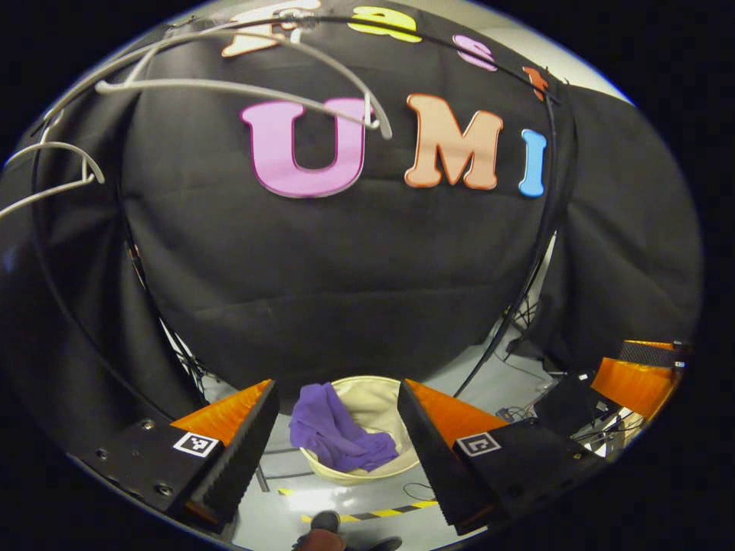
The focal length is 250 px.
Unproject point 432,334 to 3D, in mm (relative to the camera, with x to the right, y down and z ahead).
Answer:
(246, 246, 861)

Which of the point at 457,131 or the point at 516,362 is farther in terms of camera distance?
the point at 516,362

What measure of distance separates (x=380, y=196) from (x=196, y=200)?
441mm

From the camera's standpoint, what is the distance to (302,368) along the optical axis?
0.76 meters

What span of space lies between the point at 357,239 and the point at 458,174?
1.102ft

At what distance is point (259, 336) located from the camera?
2.081 ft

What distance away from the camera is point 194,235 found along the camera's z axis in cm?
46.3

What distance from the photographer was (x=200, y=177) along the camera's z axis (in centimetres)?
41.9

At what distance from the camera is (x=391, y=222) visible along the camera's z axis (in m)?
0.61

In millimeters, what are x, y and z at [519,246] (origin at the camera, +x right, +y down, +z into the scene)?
(516, -112, 708)

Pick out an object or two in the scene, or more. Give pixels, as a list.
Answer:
- cream laundry hamper (378,402)
- purple garment (336,432)

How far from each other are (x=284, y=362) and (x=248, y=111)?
2.680 feet

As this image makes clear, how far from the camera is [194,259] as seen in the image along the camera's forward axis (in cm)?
48.3

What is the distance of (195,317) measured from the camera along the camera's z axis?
0.53 m

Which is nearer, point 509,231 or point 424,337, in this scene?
point 509,231

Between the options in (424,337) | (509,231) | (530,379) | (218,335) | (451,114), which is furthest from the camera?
(530,379)

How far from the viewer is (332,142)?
1.572ft

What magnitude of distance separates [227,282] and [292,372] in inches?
16.85
